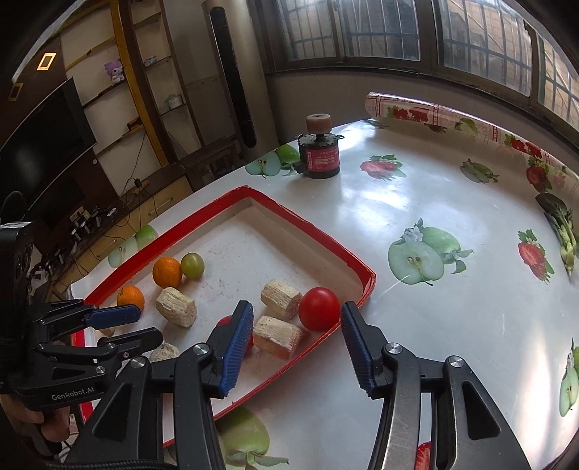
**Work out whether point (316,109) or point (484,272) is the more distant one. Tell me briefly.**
Given point (316,109) and point (484,272), the farther one from the lens is point (316,109).

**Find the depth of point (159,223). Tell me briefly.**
Point (159,223) has a depth from the camera of 28 centimetres.

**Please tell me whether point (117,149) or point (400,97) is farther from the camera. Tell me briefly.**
Comparing how far point (117,149) and point (400,97) are from the camera, the farther is point (117,149).

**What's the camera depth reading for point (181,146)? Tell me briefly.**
The camera sees point (181,146) at a depth of 164 centimetres.

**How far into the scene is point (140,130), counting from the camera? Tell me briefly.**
Along the camera's viewing axis, point (140,130) is 136 centimetres out.

